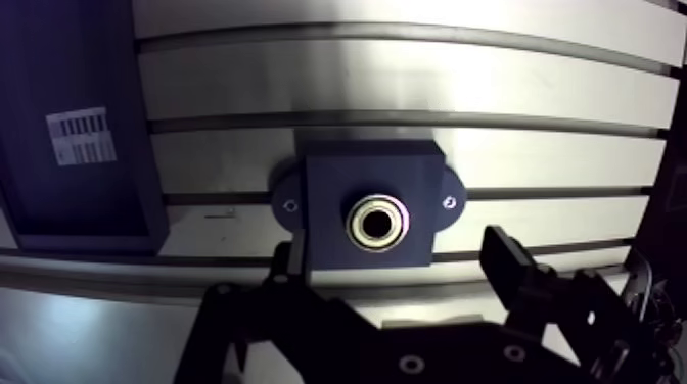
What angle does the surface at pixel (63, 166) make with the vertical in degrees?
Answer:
89 deg
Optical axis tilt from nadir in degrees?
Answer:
28 deg
